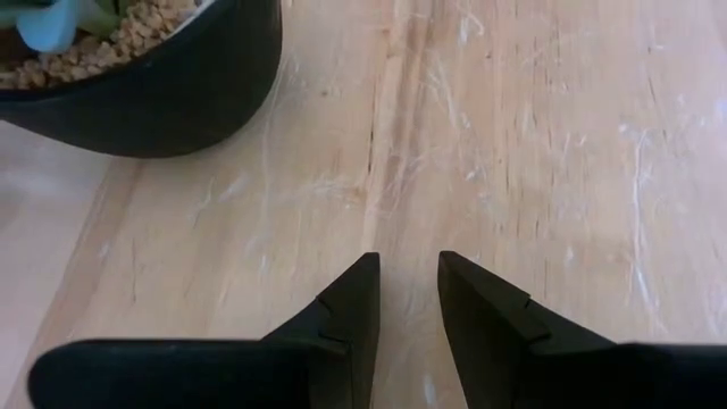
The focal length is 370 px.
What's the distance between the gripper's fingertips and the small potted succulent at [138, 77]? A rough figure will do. Estimated at 0.09 meters.
